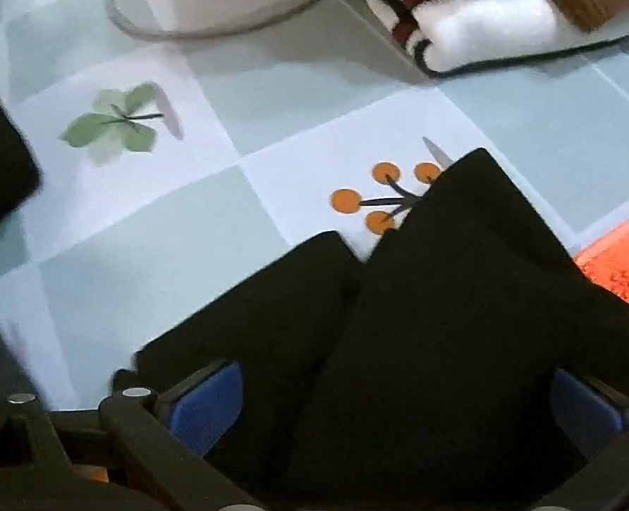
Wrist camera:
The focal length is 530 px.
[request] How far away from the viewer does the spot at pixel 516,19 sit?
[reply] About 0.231 m.
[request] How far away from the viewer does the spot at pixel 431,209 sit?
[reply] About 0.187 m.
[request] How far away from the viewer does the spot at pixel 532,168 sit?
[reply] About 0.231 m.
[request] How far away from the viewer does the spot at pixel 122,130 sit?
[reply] About 0.260 m.
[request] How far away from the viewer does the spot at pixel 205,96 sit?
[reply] About 0.269 m.
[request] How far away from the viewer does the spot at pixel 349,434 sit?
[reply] About 0.154 m.
